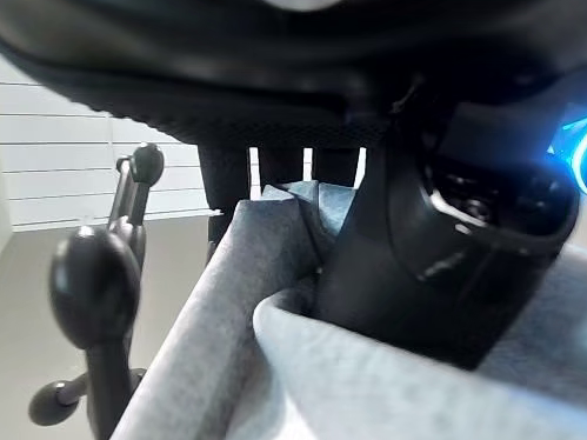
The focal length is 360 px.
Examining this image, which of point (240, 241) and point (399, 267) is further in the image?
point (240, 241)

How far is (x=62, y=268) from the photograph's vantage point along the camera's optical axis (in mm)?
83

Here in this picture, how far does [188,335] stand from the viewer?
7.8 cm

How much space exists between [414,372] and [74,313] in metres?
0.073

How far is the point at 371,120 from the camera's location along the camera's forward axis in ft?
0.204

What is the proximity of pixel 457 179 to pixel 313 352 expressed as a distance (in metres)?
0.042

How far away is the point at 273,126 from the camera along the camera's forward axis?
7.1 cm

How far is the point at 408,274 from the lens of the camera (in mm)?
58

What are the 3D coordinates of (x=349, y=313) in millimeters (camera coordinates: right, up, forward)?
(11, -19, 71)

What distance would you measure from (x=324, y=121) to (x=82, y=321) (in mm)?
70

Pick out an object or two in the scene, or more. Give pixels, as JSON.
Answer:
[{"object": "black clothes rack", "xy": [95, 314]}]

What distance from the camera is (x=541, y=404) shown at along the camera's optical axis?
0.055m

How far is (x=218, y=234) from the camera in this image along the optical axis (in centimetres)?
12.7

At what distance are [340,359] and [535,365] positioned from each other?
0.034 metres

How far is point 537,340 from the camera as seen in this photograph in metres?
0.061

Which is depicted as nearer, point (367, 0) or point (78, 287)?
point (367, 0)

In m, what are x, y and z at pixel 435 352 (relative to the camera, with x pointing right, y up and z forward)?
(0.027, -0.025, 0.066)
